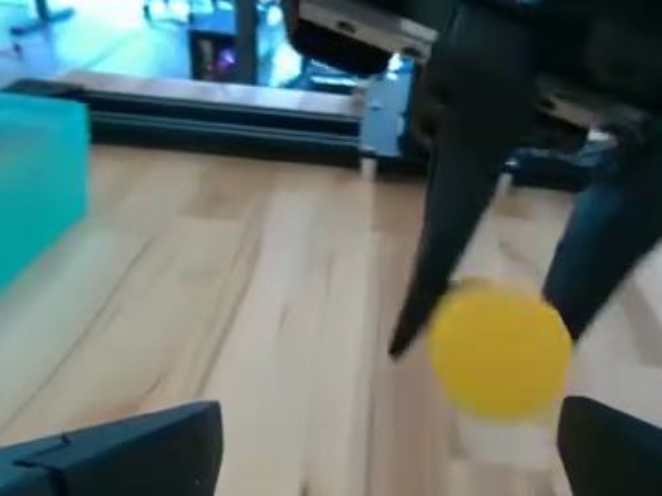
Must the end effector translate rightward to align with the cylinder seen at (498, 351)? Yes
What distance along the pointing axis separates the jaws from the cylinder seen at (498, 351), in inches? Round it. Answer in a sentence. Moving straight along its axis, the tool tip reaches the level of the cylinder seen at (498, 351) after 1 in.
